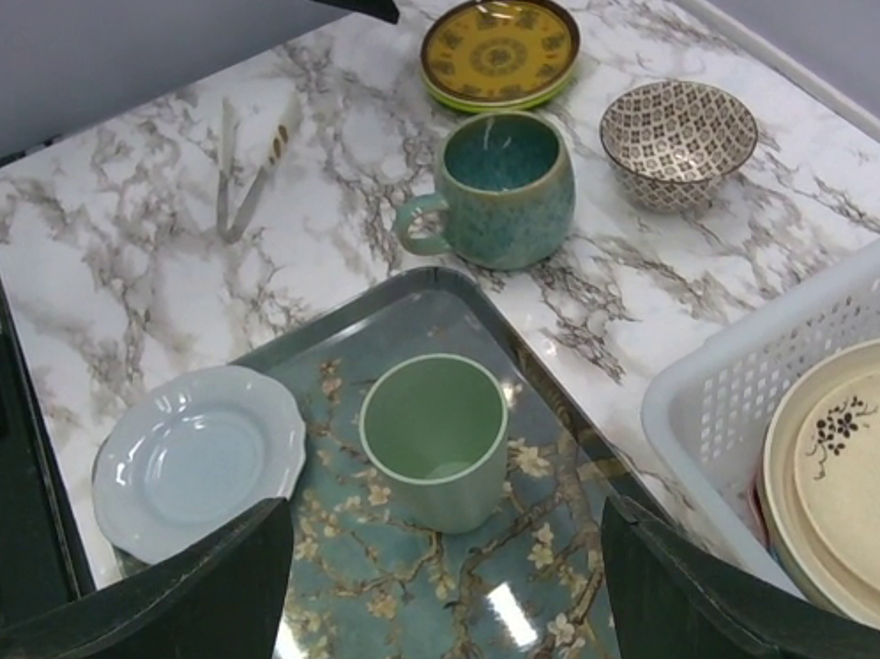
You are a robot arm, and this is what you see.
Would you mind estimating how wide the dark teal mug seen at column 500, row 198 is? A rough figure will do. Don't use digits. Ten centimetres
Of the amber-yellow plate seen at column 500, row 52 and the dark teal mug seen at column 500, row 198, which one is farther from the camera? The amber-yellow plate
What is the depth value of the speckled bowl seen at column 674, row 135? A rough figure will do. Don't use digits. Fifty-seven centimetres
